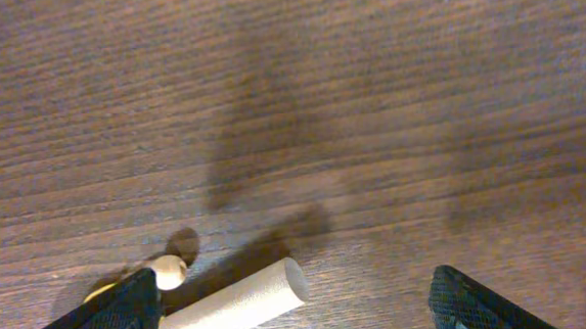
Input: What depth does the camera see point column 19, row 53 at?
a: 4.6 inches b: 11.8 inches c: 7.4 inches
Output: a
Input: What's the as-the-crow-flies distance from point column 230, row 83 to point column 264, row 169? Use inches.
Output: 1.2 inches.
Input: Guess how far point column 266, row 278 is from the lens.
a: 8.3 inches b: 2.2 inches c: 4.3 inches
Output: c
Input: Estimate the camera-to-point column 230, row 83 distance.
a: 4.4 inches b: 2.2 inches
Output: a
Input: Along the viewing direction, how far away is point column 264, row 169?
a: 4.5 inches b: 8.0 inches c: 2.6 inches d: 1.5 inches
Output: a
